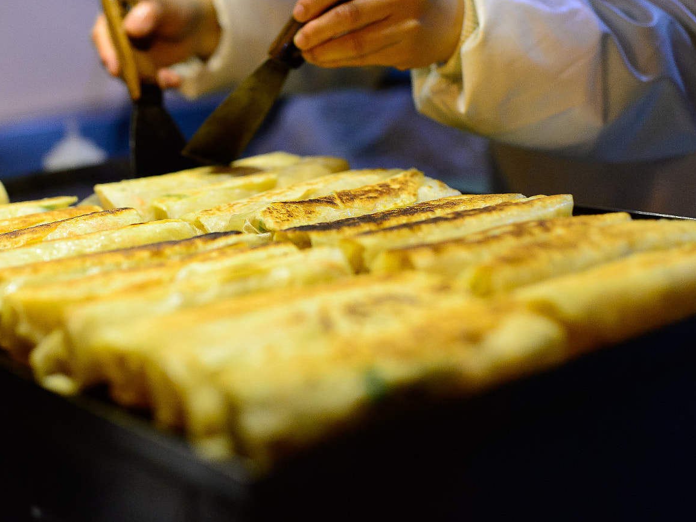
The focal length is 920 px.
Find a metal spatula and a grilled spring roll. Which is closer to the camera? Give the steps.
Metal spatula: pixel (261, 85), depth: about 65.5 cm
Grilled spring roll: pixel (336, 341), depth: about 36.0 cm
Compare the depths: 36.0 < 65.5
Closer: grilled spring roll
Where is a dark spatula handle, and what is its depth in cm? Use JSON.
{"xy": [293, 25], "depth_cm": 64.6}
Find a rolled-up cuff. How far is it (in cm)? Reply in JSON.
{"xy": [236, 26], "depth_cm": 85.2}
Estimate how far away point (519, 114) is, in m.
0.653
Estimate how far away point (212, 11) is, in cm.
86.5
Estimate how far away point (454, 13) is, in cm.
63.8
